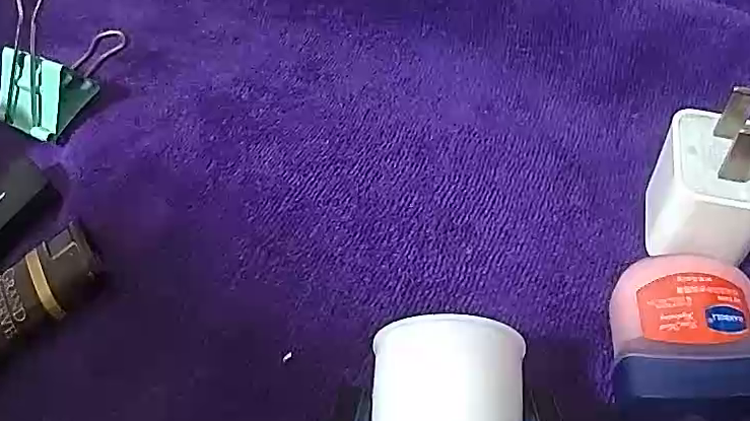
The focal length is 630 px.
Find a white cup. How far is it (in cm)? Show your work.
Location: (447, 384)
Endpoints: (371, 412), (522, 412)
Size in the image = 522 - 371 = 151 px
True size ≈ 2.6 cm
Distance from the camera = focal length × true size / size in the image = 630 × 2.6 / 151 = 10.8 cm
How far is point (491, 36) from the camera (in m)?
0.172
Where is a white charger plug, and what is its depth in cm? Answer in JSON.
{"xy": [718, 184], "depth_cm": 12.5}
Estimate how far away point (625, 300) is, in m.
0.124
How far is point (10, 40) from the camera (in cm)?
19.5
